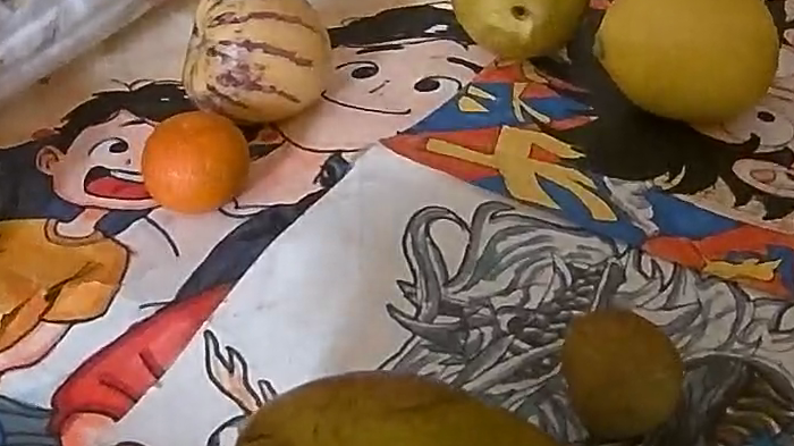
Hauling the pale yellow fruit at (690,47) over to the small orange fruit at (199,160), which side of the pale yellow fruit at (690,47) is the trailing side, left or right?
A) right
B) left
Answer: A) right
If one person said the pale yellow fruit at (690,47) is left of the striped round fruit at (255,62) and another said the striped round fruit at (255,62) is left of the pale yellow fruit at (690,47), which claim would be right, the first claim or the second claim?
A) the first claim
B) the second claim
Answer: B) the second claim
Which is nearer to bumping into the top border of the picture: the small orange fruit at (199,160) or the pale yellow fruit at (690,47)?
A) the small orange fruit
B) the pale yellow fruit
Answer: B) the pale yellow fruit
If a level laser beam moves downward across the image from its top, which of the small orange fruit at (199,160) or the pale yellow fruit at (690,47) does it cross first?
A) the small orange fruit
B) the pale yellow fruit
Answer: B) the pale yellow fruit
